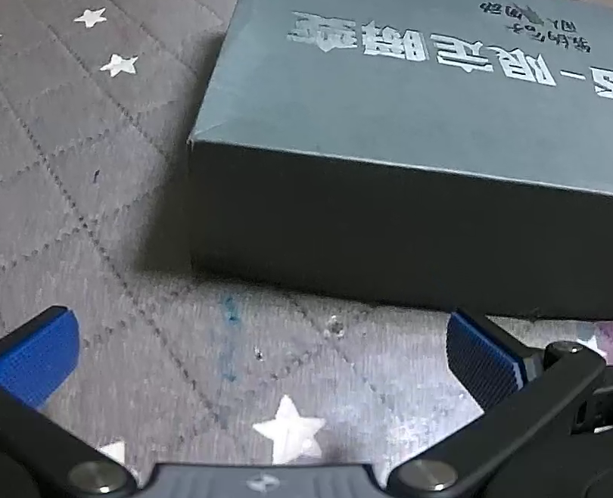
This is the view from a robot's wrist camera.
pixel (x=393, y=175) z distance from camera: 18.7 cm
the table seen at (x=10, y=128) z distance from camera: 27.2 cm
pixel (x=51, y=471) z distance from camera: 6.2 cm
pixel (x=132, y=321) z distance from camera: 21.5 cm
